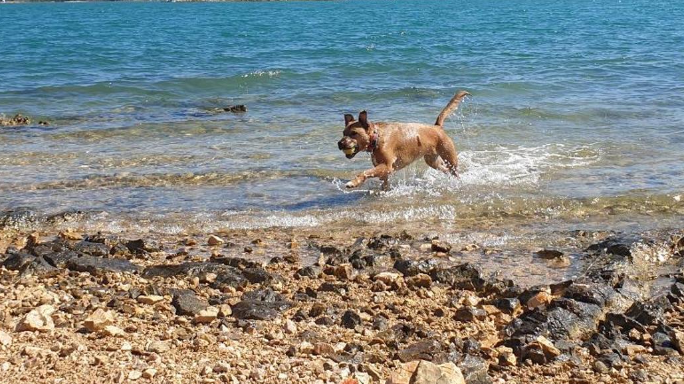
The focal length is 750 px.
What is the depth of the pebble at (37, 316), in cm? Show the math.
Edge pixels: (15, 325), (55, 325)
Real size ≈ 32.7 cm
Size in pixels = 55 − 15 = 40 px
Distance = focal length × real size / size in pixels = 750 × 32.7 / 40 = 613.1 cm
